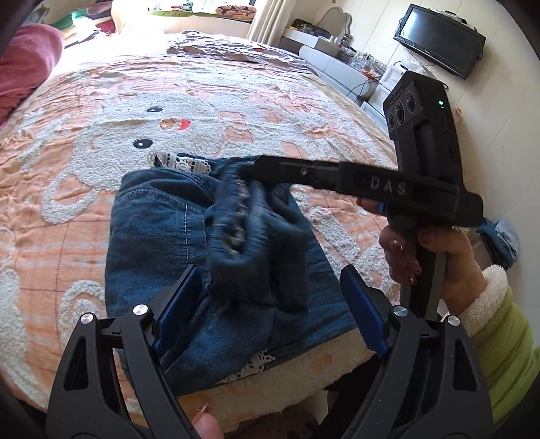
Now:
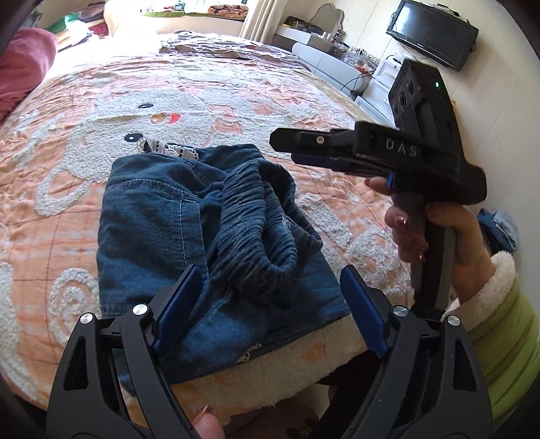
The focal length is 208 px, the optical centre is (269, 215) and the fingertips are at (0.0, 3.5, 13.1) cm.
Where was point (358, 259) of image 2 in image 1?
[365, 274]
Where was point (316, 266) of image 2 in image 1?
[327, 281]
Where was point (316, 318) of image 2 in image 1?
[325, 333]
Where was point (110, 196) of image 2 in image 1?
[115, 207]
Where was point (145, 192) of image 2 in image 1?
[151, 202]
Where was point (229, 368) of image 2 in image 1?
[241, 378]
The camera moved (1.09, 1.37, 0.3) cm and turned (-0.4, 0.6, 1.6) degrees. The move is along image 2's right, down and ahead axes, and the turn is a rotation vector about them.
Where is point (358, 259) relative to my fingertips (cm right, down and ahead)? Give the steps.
Same point in image 1: (365, 274)
Lens distortion: too large to triangulate
Depth by eye ≈ 21.7 cm
Right of the camera ≈ 10.1 cm
Down from the camera ≈ 5.0 cm
Offset = (right, down, depth) - fingertips = (10.1, 5.0, 21.7) - (0.0, 3.5, 13.1) = (10.1, 1.5, 8.6) cm
Would closing now pinch that exact spot? no
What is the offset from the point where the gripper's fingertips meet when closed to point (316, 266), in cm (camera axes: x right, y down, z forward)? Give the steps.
Same point in image 1: (327, 281)
Lens distortion: too large to triangulate
Depth by eye ≈ 17.8 cm
Right of the camera ≈ 4.2 cm
Down from the camera ≈ 4.5 cm
Offset = (right, down, depth) - fingertips = (4.2, 4.5, 17.8) - (0.0, 3.5, 13.1) = (4.2, 1.0, 4.7) cm
Would closing now pinch that exact spot? no
